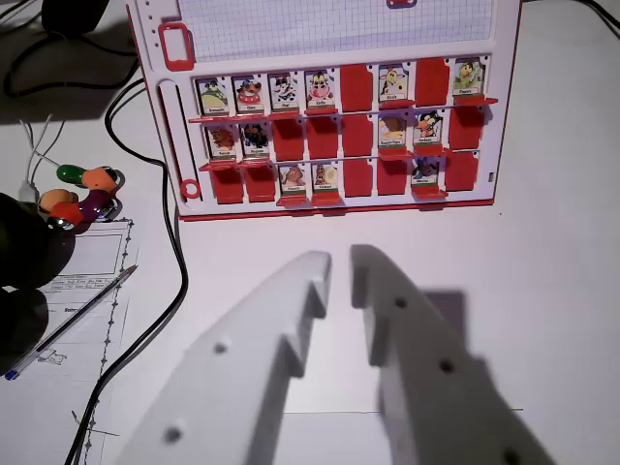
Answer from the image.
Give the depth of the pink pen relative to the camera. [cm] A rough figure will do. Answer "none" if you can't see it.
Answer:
none
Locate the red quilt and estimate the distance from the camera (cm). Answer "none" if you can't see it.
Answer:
none
